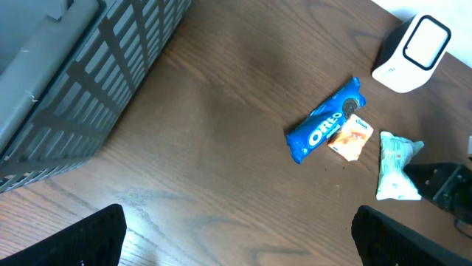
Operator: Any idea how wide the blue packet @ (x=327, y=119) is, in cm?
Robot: 5.3 centimeters
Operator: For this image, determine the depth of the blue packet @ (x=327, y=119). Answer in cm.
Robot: 41.1 centimeters
